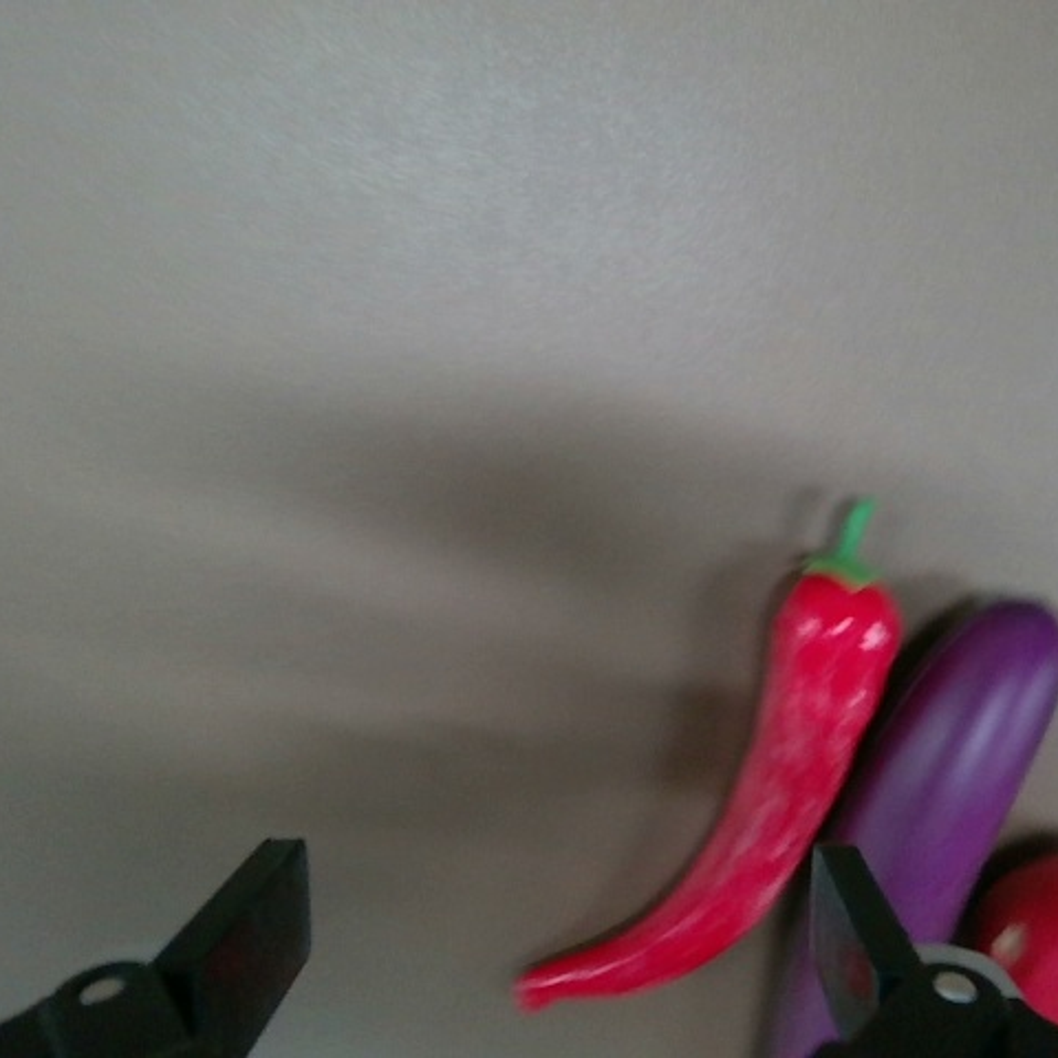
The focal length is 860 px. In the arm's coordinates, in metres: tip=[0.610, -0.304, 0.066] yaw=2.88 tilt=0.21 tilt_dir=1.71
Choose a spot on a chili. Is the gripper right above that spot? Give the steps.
Chili: at (787, 774)
Where the gripper would land: (557, 691)
Offset right in the image ≈ 0.060 m
Offset up in the image ≈ -0.019 m
Image right, in the arm's axes = (cos(yaw), sin(yaw)) = (cos(2.88), sin(2.88)) = (-0.966, 0.259)
Image up, in the arm's axes = (-sin(yaw), cos(yaw)) = (-0.259, -0.966)
Move = offset right * image right + offset up * image up = 0.060 * (-0.966, 0.259) + (-0.019) * (-0.259, -0.966) = (-0.053, 0.034) m
New position = tip + move = (0.610, -0.304) + (-0.053, 0.034) = (0.557, -0.270) m
Length of the move = sqrt((-0.053)^2 + 0.034^2) = 0.063 m
Lined up (within 0.02 m)? 0.063 >= 0.02, so no
